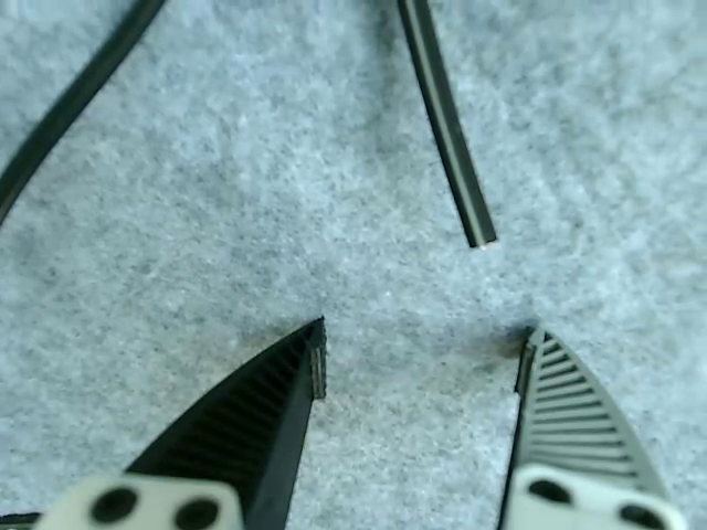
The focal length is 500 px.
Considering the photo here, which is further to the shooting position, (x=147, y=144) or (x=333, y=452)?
(x=333, y=452)

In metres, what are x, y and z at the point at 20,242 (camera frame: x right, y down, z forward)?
(-0.077, -0.005, 0.116)

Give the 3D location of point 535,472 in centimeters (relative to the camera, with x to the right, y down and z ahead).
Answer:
(2.7, 3.1, 7.6)

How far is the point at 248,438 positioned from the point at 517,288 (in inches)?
2.52

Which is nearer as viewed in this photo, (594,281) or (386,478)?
(594,281)

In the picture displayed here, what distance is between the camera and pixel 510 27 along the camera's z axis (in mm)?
82

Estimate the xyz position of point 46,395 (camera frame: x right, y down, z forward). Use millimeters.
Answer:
(-89, 38, 146)

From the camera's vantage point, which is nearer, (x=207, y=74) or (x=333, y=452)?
(x=207, y=74)

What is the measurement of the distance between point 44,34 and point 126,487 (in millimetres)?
80

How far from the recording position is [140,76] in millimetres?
93

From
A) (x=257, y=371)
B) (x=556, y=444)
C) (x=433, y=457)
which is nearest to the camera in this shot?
(x=556, y=444)

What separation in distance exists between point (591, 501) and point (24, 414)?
15.7 cm

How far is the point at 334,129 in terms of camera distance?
95 mm

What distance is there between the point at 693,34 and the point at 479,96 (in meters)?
0.03

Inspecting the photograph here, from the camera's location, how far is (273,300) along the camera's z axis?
119 millimetres

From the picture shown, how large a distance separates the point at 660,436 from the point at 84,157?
0.502 ft

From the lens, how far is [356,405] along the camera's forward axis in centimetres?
13.7

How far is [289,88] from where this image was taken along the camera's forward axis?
92 mm

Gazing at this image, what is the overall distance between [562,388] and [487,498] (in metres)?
0.07

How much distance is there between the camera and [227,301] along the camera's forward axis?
12.1 cm

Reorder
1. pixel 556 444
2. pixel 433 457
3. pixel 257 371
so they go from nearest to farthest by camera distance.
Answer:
1. pixel 556 444
2. pixel 257 371
3. pixel 433 457

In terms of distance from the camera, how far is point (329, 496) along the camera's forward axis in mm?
161

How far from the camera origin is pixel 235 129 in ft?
0.32
